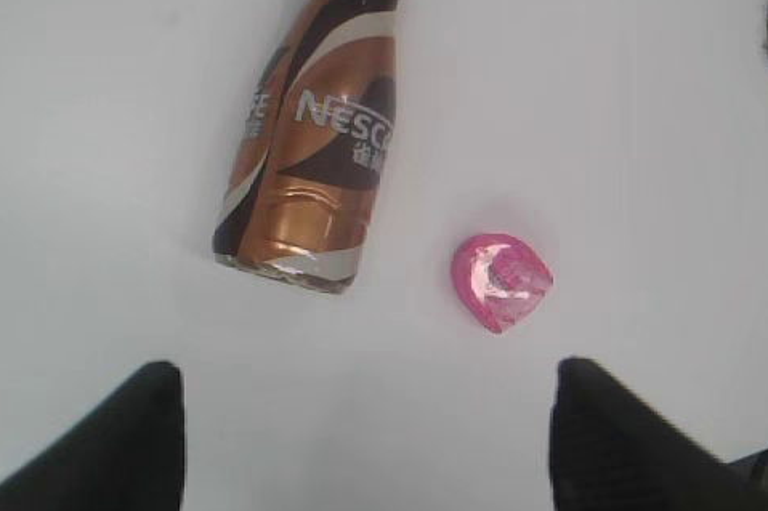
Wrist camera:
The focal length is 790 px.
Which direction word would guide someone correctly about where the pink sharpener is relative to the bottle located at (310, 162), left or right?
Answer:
right
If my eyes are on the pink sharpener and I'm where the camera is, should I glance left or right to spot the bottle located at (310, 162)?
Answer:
left
